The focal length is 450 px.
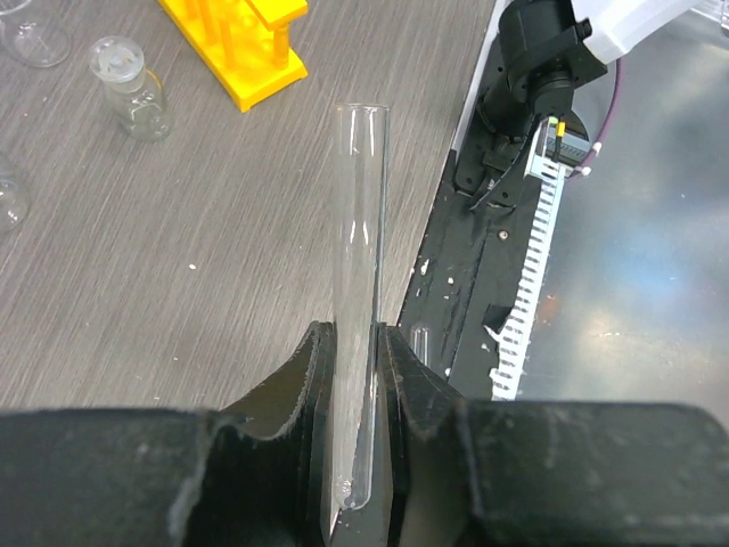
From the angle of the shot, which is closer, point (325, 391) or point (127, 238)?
point (325, 391)

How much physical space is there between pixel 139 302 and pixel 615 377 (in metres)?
0.453

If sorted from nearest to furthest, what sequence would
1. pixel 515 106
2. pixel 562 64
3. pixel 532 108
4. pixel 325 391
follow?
pixel 325 391
pixel 562 64
pixel 532 108
pixel 515 106

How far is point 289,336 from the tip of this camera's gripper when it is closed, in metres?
0.257

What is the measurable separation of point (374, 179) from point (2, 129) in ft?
1.413

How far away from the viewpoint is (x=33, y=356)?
35.8cm

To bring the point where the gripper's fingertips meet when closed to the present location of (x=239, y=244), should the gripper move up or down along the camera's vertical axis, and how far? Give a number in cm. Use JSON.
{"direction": "up", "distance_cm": 4.7}

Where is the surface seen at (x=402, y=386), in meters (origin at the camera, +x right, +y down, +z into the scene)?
(0.007, 0.022, 0.089)

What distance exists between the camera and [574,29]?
32.2 centimetres

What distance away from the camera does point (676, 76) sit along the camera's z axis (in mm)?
534

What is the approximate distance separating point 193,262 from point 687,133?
1.857 ft

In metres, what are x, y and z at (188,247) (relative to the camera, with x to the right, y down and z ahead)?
(-0.158, -0.025, 0.397)

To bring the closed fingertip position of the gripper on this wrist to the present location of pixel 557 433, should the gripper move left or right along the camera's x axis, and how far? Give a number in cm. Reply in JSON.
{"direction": "right", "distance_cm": 1.8}

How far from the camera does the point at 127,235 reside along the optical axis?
390 millimetres

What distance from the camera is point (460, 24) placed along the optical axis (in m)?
0.497

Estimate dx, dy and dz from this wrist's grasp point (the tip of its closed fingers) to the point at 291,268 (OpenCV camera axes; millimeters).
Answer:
(-65, -25, 259)

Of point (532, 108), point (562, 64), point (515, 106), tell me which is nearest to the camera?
point (562, 64)

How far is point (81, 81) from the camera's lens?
0.411 m

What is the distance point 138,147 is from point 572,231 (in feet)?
1.429

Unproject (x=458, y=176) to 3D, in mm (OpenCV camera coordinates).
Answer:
(93, -100, 450)

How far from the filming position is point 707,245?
1.613 feet

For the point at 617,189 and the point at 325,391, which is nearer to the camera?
the point at 325,391

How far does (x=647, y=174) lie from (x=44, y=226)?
0.608 meters

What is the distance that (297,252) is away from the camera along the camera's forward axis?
1.354ft

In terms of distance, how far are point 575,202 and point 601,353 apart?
16.0 centimetres

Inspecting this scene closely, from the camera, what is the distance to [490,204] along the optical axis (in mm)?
453
